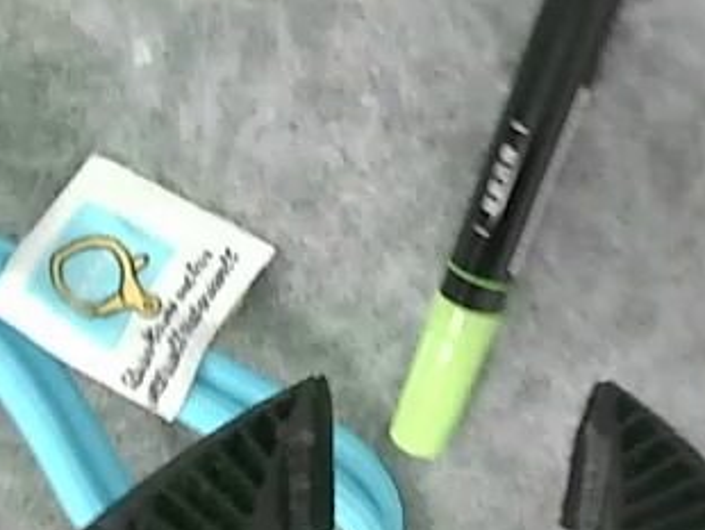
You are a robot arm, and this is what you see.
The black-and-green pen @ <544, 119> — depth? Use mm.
roughly 141 mm
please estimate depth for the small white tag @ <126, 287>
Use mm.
roughly 152 mm
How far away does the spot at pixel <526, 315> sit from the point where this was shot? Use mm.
roughly 159 mm
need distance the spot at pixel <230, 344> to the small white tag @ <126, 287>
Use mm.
roughly 20 mm
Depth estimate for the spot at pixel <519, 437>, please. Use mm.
roughly 165 mm
